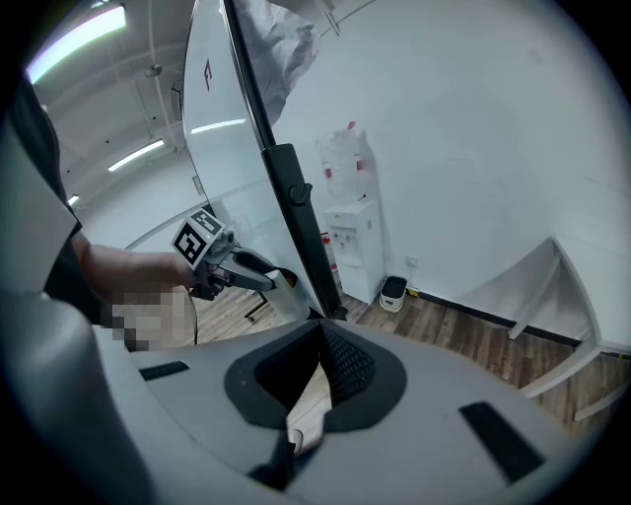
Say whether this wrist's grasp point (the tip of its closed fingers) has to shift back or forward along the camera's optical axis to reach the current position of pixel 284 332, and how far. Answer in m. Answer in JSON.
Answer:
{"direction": "back", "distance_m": 0.023}

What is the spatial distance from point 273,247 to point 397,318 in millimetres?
1142

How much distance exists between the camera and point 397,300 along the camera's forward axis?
1005 millimetres

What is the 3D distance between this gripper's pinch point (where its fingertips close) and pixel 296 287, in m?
0.206

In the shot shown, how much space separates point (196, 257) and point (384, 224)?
110.6cm

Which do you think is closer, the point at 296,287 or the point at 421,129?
the point at 296,287

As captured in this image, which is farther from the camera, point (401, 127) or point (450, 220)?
point (450, 220)

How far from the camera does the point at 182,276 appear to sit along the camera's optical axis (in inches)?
8.66

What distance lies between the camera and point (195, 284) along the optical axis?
231 mm

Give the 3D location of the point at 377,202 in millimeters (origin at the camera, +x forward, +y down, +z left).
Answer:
(985, -326, -413)

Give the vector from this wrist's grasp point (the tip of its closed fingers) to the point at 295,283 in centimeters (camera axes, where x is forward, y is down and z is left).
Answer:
(19.7, 1.9, 4.1)

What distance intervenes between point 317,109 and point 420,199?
0.972m

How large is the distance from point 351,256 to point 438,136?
3.046 ft

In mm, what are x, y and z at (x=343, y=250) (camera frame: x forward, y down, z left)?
(1103, 8, -188)

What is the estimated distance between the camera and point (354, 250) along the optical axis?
1027 mm

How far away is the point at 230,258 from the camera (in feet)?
0.823

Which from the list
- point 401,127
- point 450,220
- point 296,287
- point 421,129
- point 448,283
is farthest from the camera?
point 448,283

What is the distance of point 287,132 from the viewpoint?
3.835ft

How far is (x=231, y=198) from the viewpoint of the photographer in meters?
0.390

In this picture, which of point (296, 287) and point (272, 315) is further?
point (272, 315)

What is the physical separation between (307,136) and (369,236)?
955 mm

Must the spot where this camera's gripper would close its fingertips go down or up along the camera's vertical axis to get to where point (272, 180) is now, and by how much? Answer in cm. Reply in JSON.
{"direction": "up", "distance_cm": 12.8}

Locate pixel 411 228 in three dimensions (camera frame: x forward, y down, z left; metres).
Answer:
(0.908, -0.139, -0.631)

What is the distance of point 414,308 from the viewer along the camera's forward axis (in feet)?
3.384

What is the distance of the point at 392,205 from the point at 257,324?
1610 mm

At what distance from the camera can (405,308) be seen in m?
1.061

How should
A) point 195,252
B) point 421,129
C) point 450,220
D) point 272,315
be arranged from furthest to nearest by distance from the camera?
1. point 272,315
2. point 450,220
3. point 421,129
4. point 195,252
